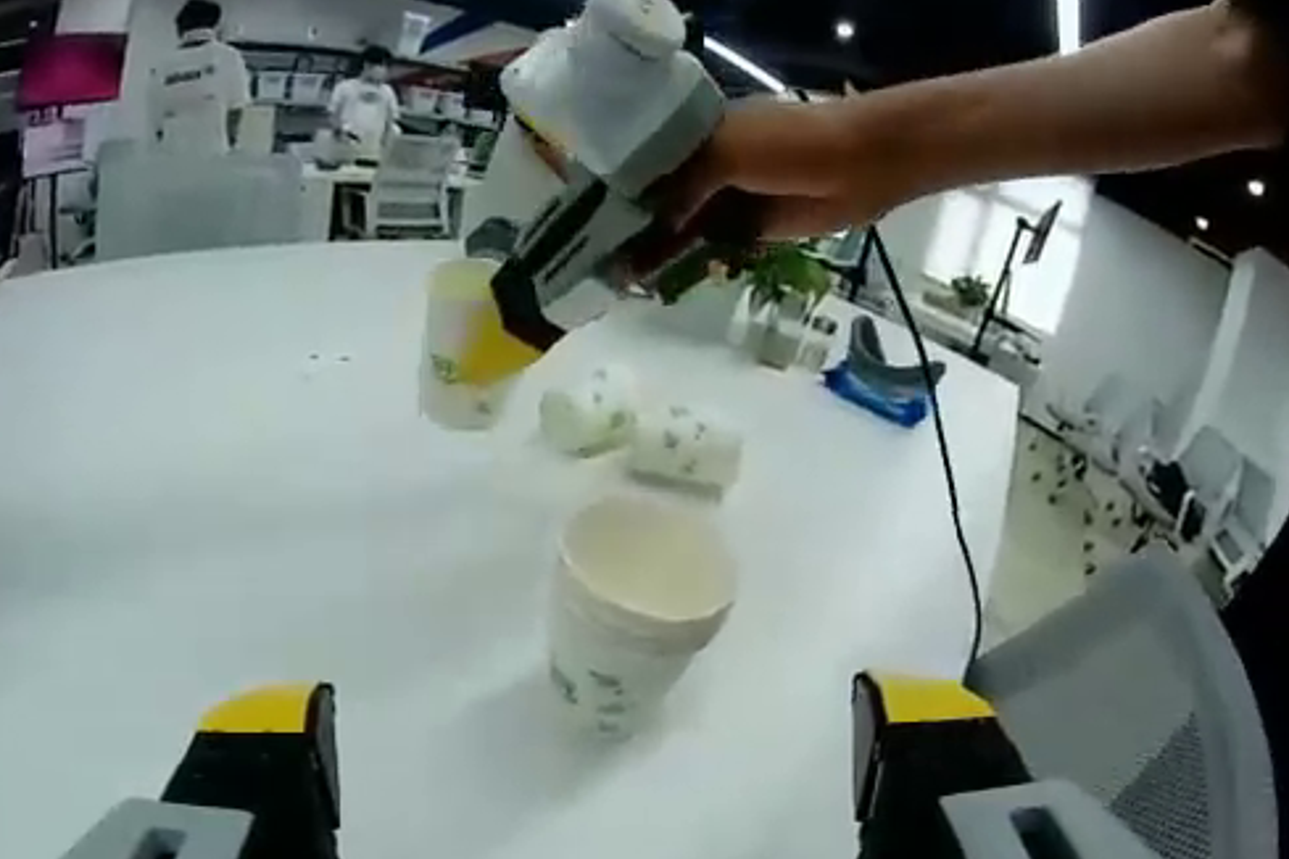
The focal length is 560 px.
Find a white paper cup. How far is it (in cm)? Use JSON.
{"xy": [644, 578], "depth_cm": 19.9}
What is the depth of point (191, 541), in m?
0.27
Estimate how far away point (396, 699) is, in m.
0.23
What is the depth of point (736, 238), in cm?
25.9
